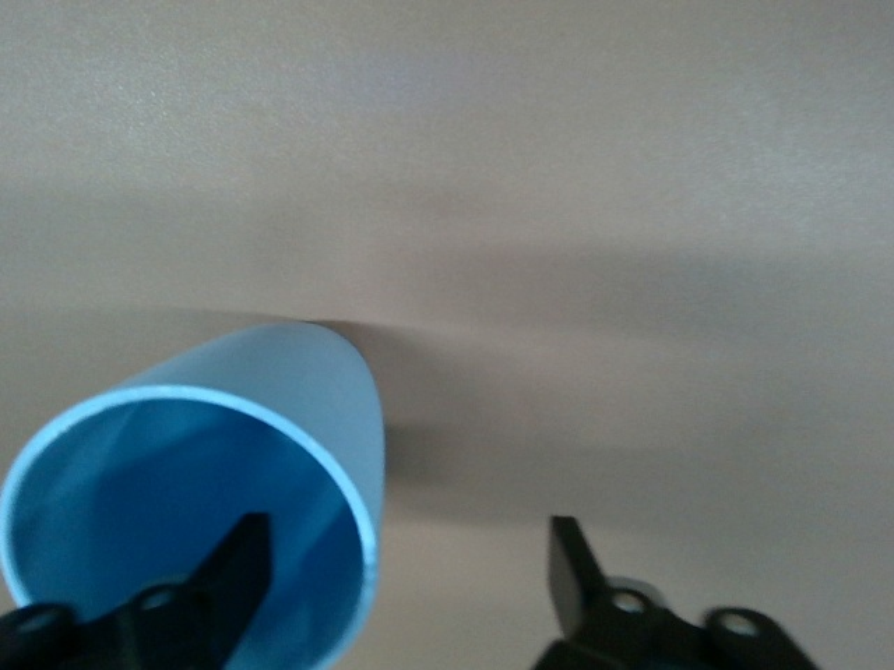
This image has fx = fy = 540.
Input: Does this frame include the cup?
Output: yes
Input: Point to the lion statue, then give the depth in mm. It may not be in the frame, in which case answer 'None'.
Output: None
